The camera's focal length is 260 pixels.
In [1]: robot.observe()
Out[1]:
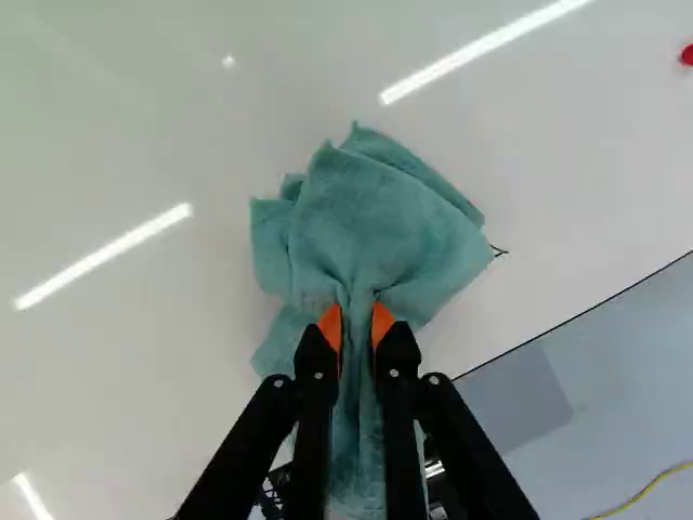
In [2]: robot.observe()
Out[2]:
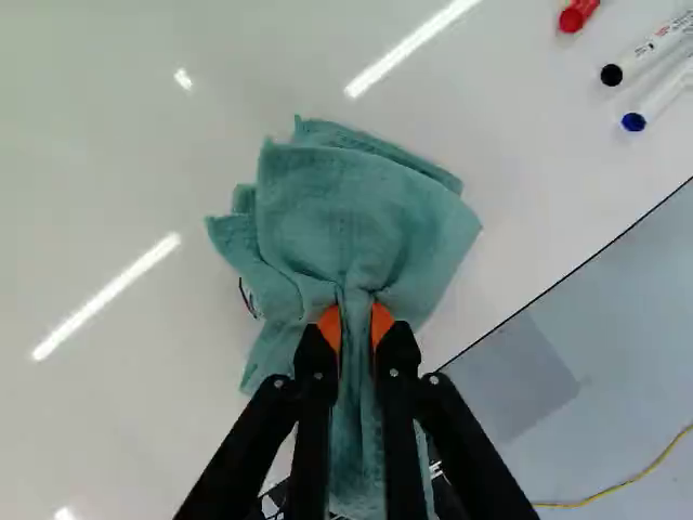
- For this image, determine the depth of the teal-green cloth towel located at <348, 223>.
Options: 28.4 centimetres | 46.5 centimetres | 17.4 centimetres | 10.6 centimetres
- 17.4 centimetres
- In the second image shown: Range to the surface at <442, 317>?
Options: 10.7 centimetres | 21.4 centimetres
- 21.4 centimetres
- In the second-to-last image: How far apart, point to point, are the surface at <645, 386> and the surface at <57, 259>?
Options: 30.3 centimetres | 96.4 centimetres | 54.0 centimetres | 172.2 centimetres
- 172.2 centimetres
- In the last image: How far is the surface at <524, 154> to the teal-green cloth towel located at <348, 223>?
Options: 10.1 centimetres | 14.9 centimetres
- 14.9 centimetres
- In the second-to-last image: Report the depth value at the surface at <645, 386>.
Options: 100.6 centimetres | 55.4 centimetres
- 100.6 centimetres
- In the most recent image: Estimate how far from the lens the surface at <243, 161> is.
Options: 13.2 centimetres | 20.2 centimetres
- 20.2 centimetres
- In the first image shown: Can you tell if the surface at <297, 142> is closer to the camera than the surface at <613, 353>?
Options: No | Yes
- Yes
